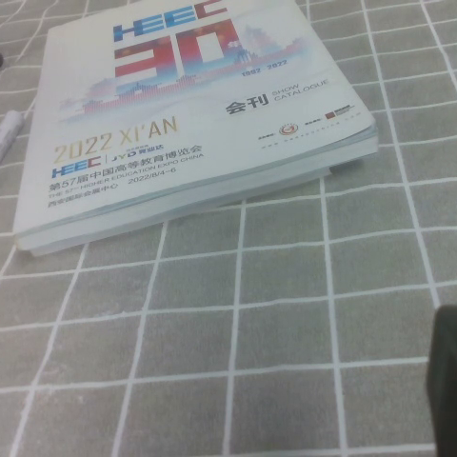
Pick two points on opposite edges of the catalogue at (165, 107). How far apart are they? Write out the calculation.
Real size ≈ 20.6 cm
Edge pixels: (27, 146), (333, 60)
Size in pixels = √((333 - 27)² + (146 - 60)²) = 318 px
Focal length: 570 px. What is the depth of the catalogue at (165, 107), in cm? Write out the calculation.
Depth = focal length × real size / size in pixels = 570 × 20.6 / 318 = 36.9 cm
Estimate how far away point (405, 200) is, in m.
0.31
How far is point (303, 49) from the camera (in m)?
0.39
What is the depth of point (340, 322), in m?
0.26
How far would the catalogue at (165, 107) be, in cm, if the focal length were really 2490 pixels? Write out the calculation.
Depth = focal length × real size / size in pixels = 2490 × 20.6 / 318 = 161.3 cm
